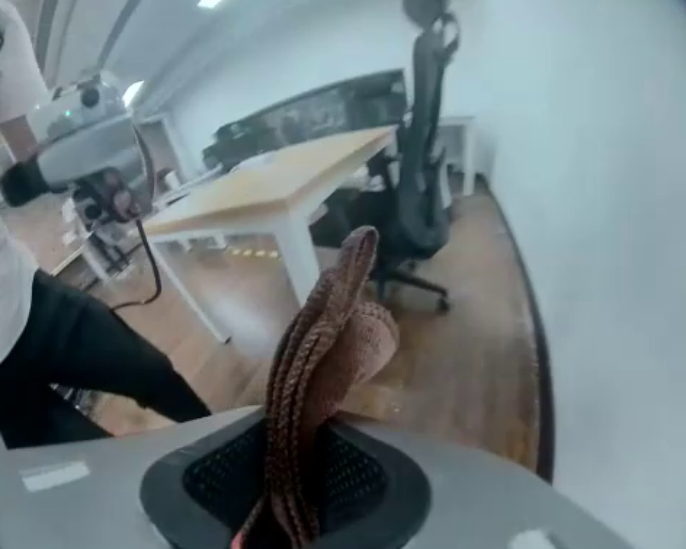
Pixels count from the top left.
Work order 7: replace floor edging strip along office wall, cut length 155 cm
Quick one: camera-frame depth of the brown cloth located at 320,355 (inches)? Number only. 3.4
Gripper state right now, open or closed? I can't tell, because the gripper's jaws aren't clearly visible in this view.
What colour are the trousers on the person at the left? Black
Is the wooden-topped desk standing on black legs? No, the desk's legs are white.
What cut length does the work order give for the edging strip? 155 cm
